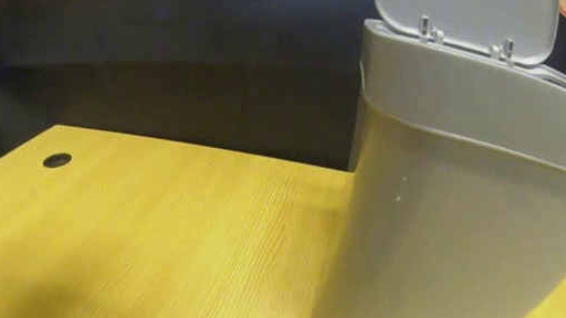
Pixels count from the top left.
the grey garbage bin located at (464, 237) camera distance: 20.0 cm
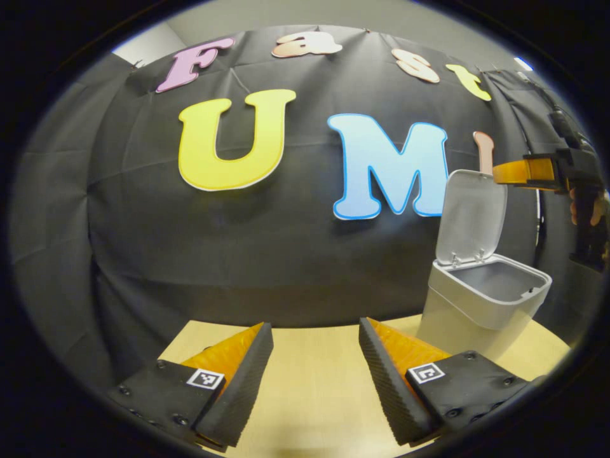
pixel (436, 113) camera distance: 41.8 cm
